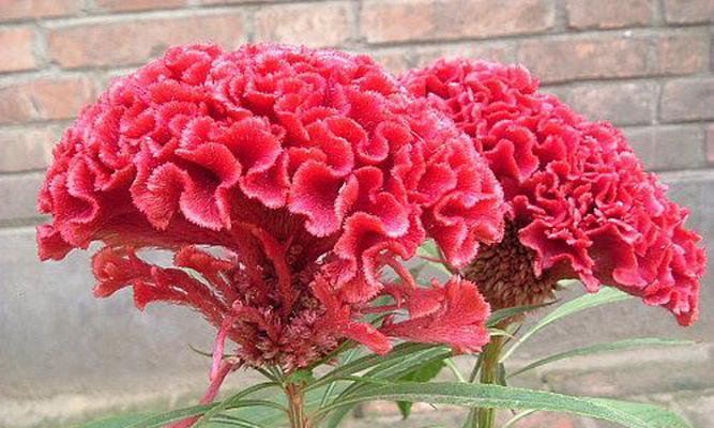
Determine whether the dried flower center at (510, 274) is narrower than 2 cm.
No.
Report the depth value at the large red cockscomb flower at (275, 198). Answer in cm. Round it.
It's about 36 cm away.
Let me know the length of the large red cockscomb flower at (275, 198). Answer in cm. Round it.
That's around 14 cm.
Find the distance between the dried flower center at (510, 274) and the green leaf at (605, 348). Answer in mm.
approx 91 mm
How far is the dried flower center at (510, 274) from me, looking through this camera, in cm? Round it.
Roughly 46 cm.
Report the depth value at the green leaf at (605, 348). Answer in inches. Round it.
That's 21 in.
